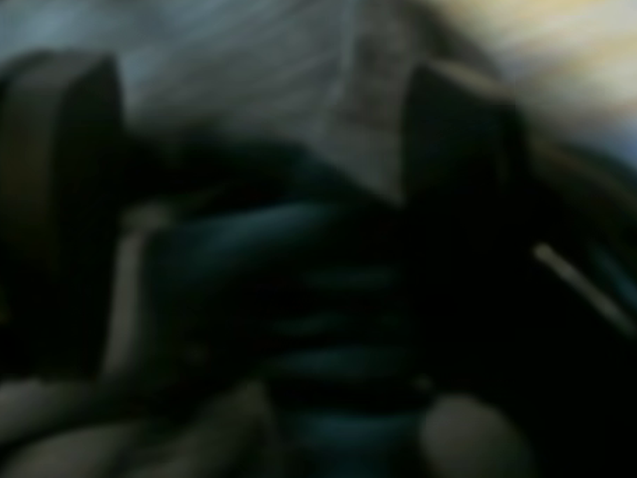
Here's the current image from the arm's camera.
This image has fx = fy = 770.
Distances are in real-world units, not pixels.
point 583,78 → point 492,34 length - 21 millimeters
spatial distance point 524,59 to point 523,38 - 5 millimeters
camera-to-point 524,59 distance - 149 millimeters
